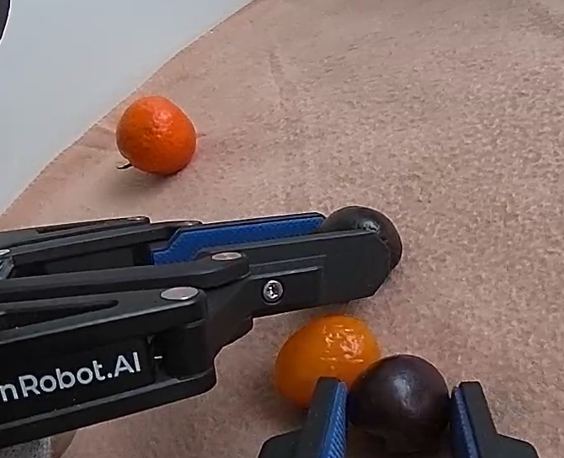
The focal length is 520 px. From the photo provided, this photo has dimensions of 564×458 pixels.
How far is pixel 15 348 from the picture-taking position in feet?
0.24

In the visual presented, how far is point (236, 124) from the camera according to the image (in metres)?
0.25

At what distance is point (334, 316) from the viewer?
136 millimetres

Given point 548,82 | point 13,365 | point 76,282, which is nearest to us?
point 13,365

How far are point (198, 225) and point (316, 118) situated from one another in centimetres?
8.6

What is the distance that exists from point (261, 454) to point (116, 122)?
26.1cm

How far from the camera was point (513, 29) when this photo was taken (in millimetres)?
204

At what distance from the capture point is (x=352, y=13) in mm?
279

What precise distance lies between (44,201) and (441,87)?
0.23 meters

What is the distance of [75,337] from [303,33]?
24.8 centimetres

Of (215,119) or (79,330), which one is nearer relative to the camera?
(79,330)

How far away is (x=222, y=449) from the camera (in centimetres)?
13.8

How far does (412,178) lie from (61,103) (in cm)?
22.5

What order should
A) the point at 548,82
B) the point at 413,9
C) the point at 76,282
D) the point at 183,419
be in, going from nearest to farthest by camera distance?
the point at 76,282 → the point at 183,419 → the point at 548,82 → the point at 413,9

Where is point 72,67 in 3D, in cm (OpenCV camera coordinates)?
(-13.1, -9.7, 28.9)

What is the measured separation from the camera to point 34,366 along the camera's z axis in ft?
0.25

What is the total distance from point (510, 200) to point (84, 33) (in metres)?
0.26

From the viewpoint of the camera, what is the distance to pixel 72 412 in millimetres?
79

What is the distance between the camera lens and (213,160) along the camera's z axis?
0.794 ft

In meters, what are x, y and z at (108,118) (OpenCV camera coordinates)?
(-0.112, -0.070, 0.311)

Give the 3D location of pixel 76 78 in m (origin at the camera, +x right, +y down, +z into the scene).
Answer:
(-0.129, -0.092, 0.293)

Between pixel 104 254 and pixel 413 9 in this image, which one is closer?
pixel 104 254
